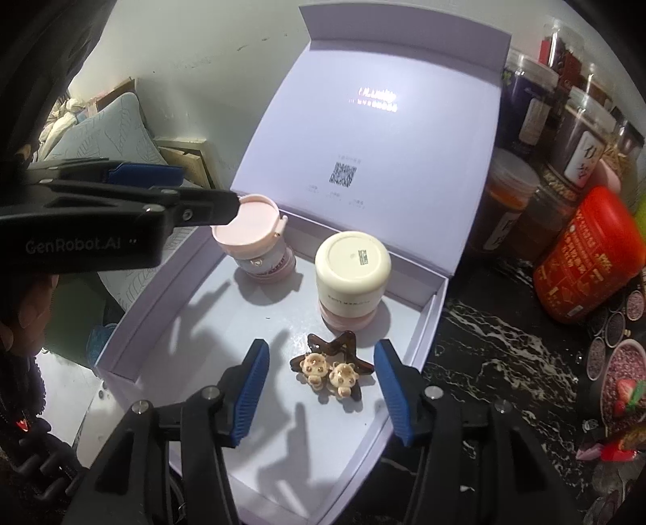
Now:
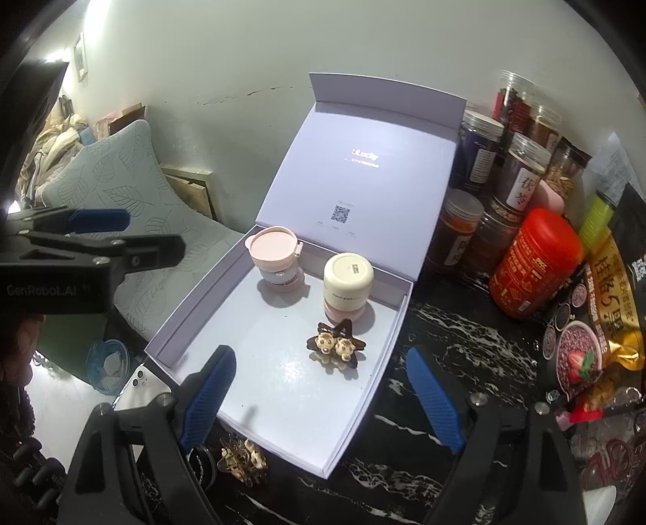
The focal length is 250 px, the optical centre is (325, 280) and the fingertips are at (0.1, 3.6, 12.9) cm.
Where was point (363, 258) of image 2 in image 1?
[375, 240]
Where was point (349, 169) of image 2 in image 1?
[354, 113]
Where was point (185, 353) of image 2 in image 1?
[146, 363]
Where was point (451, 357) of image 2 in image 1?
[487, 377]
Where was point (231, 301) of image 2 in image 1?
[201, 294]
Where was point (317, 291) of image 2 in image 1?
[312, 284]
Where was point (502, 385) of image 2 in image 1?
[540, 412]
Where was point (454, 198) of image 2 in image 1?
[503, 160]
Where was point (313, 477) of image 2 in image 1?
out of view
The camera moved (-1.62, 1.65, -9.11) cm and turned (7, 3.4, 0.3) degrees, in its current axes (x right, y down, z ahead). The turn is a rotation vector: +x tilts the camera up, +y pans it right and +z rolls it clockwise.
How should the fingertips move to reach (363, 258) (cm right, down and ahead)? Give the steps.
Same point in image 1: (375, 240)
Lens distortion: small
Corrected for the turn = (375, 240) rotated by (-7, -3.4, -0.3) degrees = (359, 271)
Disparity in y = 271 − 258 = 13 px
Pixels from centre = 271 − 280 = -9 px
Depth = (focal length × move down − pixels from centre × move ahead) ÷ disparity = (250 × 1.65 − (-9) × (-9.11)) ÷ 13 = (412.5 − 81.99) ÷ 13 = 330.51 ÷ 13 = 25.4 cm
Right of the camera = (x − centre x) × depth ÷ focal length = (363 − 325) × 25.4 ÷ 250 = 3.9 cm
Down from the camera = (y − centre y) × depth ÷ focal length = (258 − 280) × 25.4 ÷ 250 = -2.2 cm
From the fingertips = (right, down, depth) − fingertips = (3.9, -2.2, 25.4) − (0.1, 3.6, 12.9) = (3.8, -5.8, 12.5) cm
Would the fingertips close on that exact spot? no
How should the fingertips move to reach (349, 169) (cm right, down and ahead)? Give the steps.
Same point in image 1: (354, 113)
Lens distortion: too large to triangulate
Estimated depth ≈ 29.0 cm
Right of the camera ≈ 3.0 cm
Down from the camera ≈ -13.9 cm
From the fingertips = (right, down, depth) − fingertips = (3.0, -13.9, 29.0) − (0.1, 3.6, 12.9) = (2.9, -17.5, 16.1) cm
Would the fingertips close on that exact spot? no
